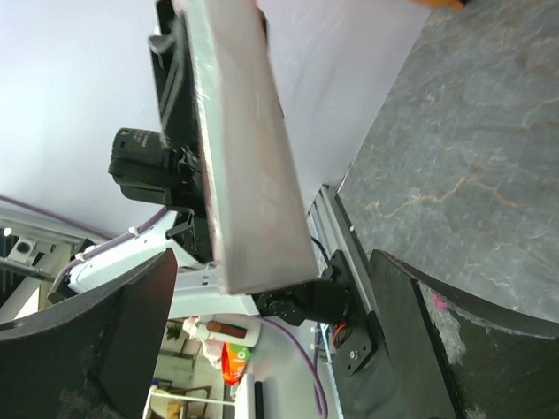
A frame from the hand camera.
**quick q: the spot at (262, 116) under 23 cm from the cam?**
yes

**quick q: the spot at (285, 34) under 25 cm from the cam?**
no

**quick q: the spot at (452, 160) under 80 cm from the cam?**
yes

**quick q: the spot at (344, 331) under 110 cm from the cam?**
yes

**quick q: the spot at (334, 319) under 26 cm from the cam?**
no

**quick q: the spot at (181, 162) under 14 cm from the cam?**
no

